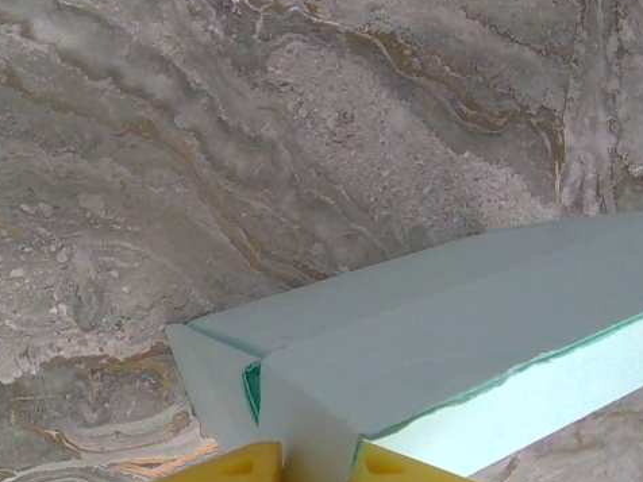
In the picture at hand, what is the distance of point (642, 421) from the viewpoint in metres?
0.296

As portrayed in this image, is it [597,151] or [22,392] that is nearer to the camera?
[22,392]

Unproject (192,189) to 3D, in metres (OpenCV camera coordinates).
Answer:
(-0.050, -0.020, 0.204)

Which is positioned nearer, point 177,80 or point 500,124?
point 177,80

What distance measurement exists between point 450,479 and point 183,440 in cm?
14.5

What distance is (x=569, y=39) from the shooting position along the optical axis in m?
0.298

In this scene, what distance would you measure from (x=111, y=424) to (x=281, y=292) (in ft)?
0.265

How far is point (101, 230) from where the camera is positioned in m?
0.189

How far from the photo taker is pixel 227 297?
0.205m

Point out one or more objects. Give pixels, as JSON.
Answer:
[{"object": "paper box", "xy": [496, 312]}]

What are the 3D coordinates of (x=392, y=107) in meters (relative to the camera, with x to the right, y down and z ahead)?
(0.032, -0.060, 0.246)

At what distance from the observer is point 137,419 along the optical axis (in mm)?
187

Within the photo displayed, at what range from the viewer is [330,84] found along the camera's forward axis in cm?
23.4

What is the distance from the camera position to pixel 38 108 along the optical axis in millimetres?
184

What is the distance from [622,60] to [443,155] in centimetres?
14.3

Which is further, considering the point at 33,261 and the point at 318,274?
the point at 318,274

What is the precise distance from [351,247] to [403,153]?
5.2 cm

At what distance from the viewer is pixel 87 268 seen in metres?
0.185
